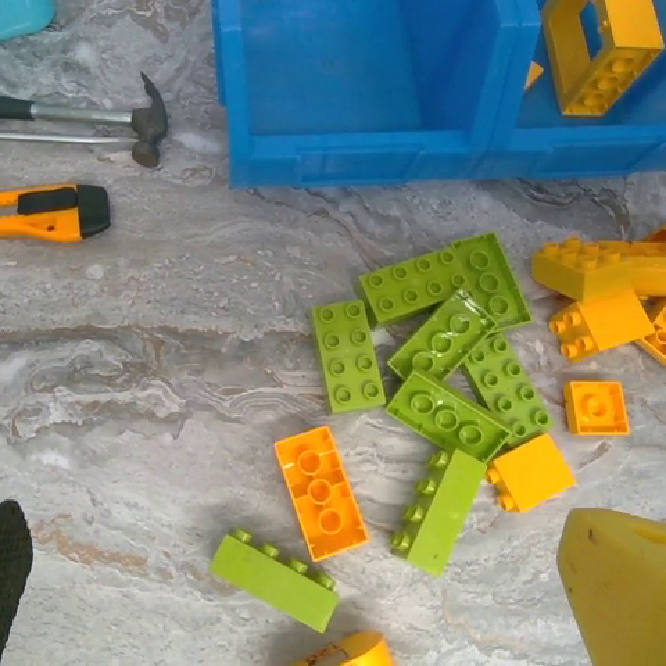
**If I put my fingers on the left side of the green lego @ (498, 378), from the camera's view, are they between the green lego @ (498, 378) and the green brick @ (353, 382)?**
yes

**If this image were projected onto a thin translucent screen, which side of the green lego @ (498, 378) would the lime-green studded plastic brick @ (300, 593) seem to be on, right or left, to someone standing beside the projector?**
left

